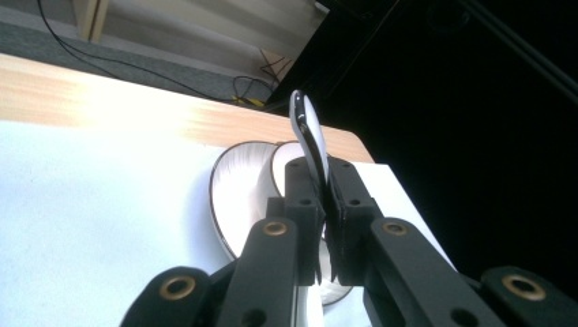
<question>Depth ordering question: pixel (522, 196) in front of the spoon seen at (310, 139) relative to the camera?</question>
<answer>No.</answer>
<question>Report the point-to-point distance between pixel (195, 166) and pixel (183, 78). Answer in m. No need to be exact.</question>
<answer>1.42</answer>
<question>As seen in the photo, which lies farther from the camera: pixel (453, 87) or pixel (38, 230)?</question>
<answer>pixel (453, 87)</answer>
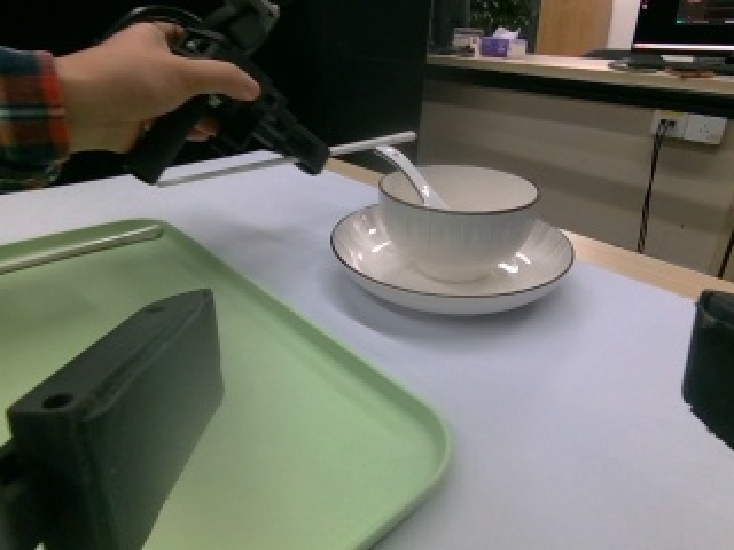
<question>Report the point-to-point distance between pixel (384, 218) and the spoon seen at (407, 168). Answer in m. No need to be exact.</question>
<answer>0.06</answer>
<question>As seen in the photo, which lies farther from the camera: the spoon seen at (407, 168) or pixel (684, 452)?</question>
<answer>spoon seen at (407, 168)</answer>
